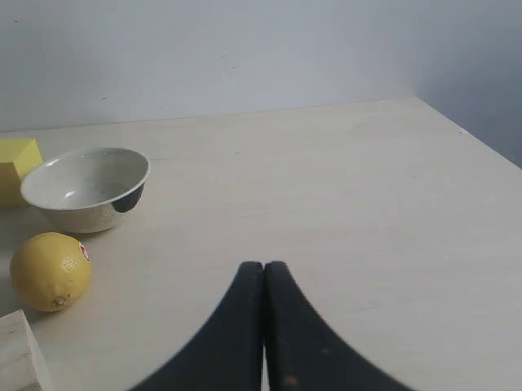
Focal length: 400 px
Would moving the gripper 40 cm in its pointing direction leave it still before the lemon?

No

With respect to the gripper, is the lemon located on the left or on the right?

left

